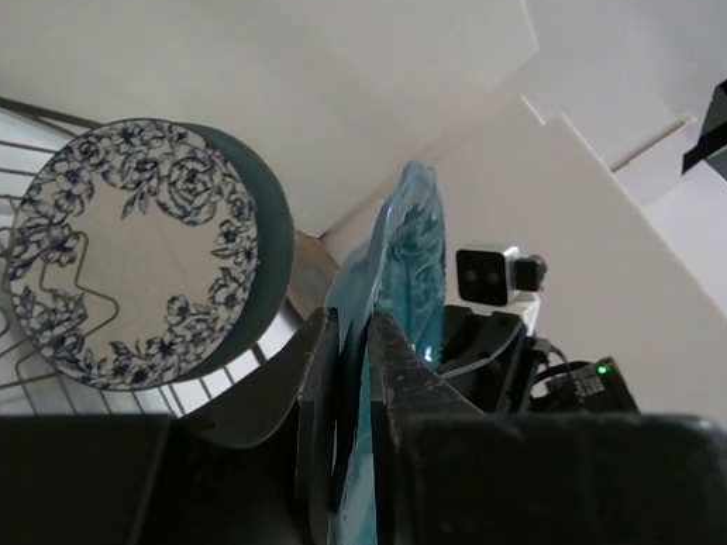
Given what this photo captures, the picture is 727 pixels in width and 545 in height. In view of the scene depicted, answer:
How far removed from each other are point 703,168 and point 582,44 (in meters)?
1.206

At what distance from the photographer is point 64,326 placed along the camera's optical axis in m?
0.443

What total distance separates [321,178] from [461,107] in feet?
0.921

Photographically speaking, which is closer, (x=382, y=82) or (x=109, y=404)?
(x=109, y=404)

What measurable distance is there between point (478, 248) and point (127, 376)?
0.927 feet

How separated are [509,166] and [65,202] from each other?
753 millimetres

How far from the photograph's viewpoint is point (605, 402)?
374mm

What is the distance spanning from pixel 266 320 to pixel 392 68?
1.683 feet

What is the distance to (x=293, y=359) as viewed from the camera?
0.104 metres

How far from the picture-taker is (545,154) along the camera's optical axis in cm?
96.2

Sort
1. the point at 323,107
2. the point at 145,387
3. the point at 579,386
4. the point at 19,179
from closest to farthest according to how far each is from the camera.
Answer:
the point at 579,386 < the point at 145,387 < the point at 19,179 < the point at 323,107

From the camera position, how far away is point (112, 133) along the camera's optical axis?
17.46 inches

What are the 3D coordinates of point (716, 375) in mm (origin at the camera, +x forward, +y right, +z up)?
(792, 516, -150)

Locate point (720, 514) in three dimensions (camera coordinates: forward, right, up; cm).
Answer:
(3.0, 2.0, -1.3)

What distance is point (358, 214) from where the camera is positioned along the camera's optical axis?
112.7 centimetres

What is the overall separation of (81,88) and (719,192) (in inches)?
79.06

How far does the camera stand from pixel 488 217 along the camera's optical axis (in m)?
0.999

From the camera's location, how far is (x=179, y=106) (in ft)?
2.295

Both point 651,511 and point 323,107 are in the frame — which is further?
point 323,107

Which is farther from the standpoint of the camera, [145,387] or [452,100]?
[452,100]

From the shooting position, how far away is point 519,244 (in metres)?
0.963

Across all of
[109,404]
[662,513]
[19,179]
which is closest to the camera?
[662,513]

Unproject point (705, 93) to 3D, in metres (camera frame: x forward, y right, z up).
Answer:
(1.467, 0.938, 0.491)
